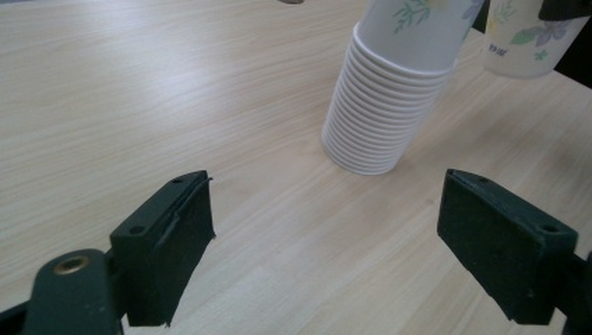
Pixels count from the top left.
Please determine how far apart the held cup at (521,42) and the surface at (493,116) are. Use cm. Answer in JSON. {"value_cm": 15.1}
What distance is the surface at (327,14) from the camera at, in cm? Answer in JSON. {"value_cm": 45.6}
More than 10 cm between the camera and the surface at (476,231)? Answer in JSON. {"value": false}
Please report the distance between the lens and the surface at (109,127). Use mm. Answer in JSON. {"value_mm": 248}
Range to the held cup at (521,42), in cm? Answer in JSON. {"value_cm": 21.9}
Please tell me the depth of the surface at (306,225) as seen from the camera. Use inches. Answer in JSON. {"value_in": 8.6}
